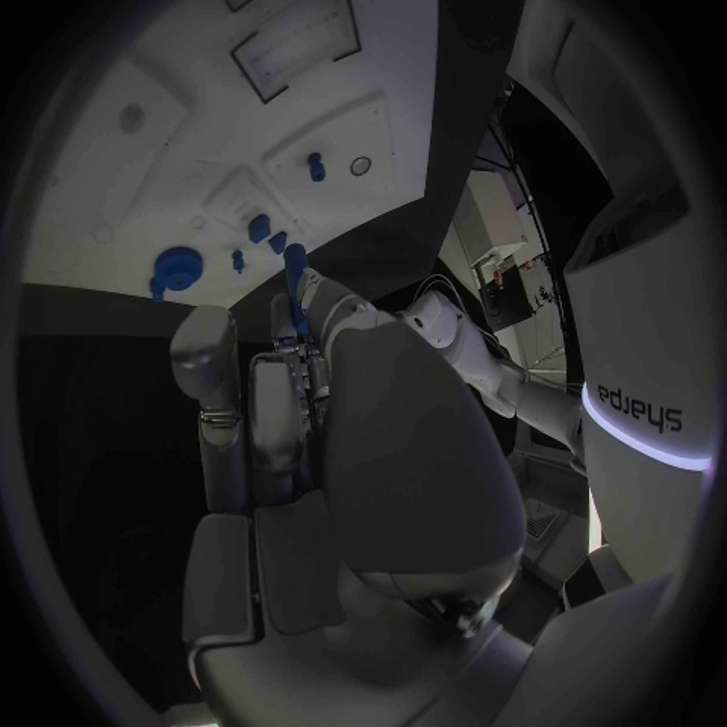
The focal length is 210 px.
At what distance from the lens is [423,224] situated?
330 millimetres

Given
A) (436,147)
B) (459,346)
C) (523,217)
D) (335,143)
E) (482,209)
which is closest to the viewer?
(335,143)

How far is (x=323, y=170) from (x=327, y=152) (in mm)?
18

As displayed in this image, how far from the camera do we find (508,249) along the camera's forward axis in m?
1.199

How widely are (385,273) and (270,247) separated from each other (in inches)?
12.58

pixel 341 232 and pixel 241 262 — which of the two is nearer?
pixel 241 262

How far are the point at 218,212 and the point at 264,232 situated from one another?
0.051 metres

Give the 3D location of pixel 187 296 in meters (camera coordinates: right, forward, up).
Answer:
(-0.260, 0.237, 0.081)

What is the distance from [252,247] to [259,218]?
0.053 m

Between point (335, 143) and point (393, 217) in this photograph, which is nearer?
point (335, 143)

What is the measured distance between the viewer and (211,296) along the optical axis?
27.2 cm

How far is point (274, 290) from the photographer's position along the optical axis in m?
0.356

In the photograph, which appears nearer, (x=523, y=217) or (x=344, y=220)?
(x=344, y=220)

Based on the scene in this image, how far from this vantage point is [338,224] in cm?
25.7

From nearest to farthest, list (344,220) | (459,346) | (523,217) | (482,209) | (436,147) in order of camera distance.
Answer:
(436,147), (344,220), (459,346), (482,209), (523,217)

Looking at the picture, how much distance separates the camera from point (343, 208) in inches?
8.92

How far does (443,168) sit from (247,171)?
0.231 metres

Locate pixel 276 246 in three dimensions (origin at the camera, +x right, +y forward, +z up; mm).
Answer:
(-100, 220, 114)

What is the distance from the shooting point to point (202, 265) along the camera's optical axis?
194 millimetres

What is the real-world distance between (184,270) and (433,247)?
480 mm

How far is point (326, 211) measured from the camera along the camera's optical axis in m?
0.221

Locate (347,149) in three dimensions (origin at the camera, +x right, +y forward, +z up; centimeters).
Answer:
(-1.0, 14.7, 15.6)

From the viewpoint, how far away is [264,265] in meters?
0.272
